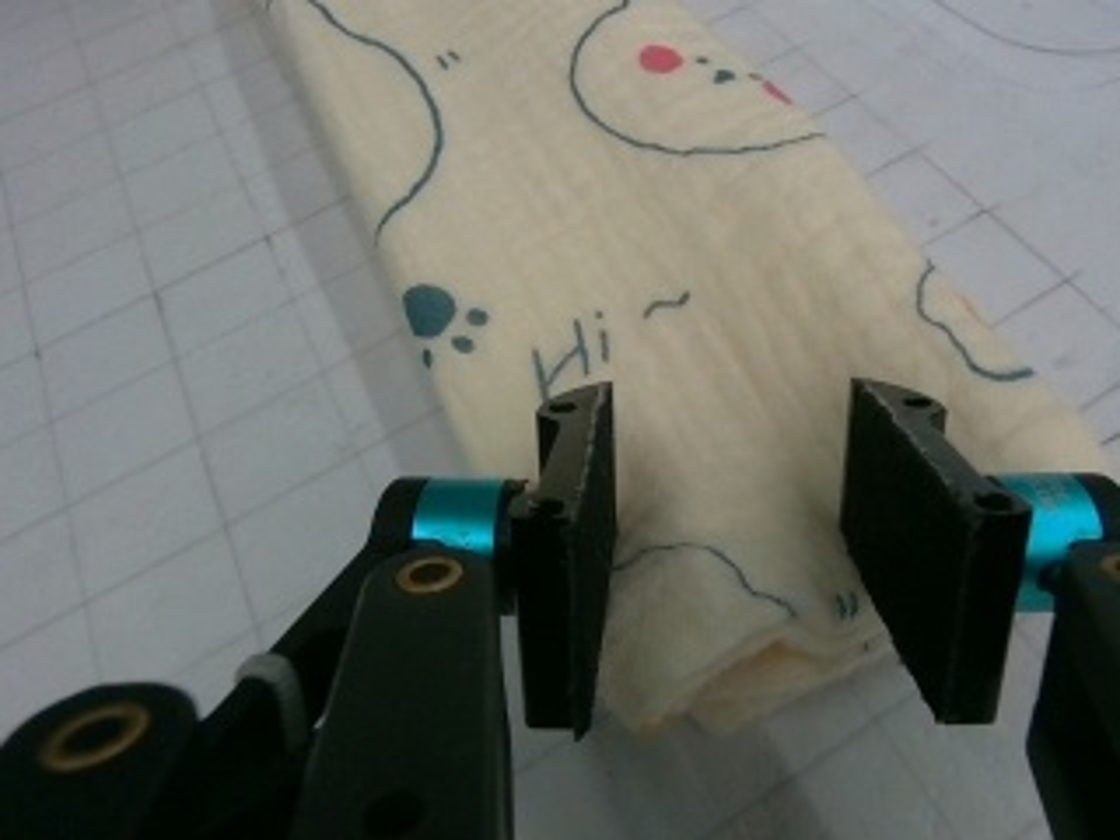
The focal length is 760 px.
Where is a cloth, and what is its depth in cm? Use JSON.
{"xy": [635, 236], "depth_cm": 12.7}
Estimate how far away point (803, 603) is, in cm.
8.9
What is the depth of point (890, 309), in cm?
10.8
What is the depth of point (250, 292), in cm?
14.8
